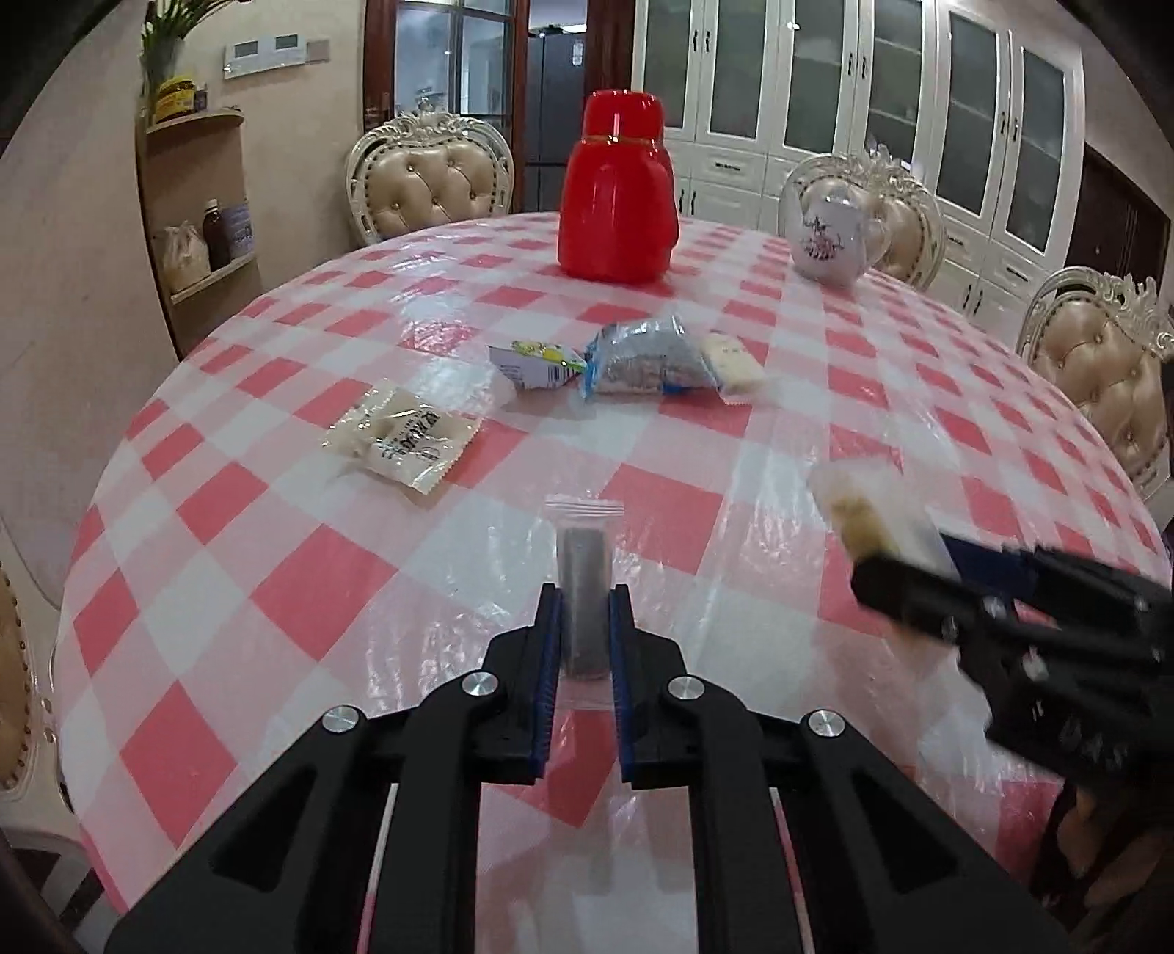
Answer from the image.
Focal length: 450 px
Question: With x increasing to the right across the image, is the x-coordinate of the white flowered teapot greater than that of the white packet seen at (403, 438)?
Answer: yes

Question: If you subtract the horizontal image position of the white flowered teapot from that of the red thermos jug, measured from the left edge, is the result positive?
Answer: no

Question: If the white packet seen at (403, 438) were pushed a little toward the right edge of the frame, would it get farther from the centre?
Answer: no

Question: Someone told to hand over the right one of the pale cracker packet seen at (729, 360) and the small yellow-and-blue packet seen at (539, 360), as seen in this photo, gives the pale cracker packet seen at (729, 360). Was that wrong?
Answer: no

